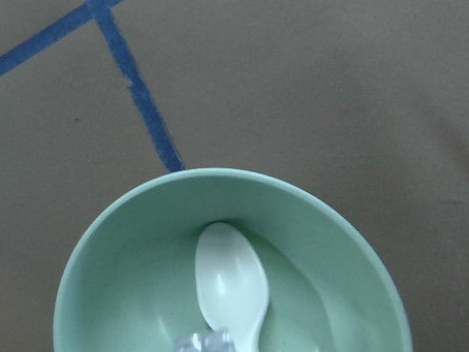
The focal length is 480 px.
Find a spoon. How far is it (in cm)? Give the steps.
Location: (231, 283)
Endpoints: (202, 314), (264, 314)
Apparent size = 264 - 202 = 62 px
Actual size ≈ 2.8 cm
Depth = focal length * actual size / apparent size = 480 * 2.8 / 62 = 21.7 cm
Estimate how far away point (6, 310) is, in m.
0.267
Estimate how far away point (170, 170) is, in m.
0.242
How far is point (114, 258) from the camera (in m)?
0.210
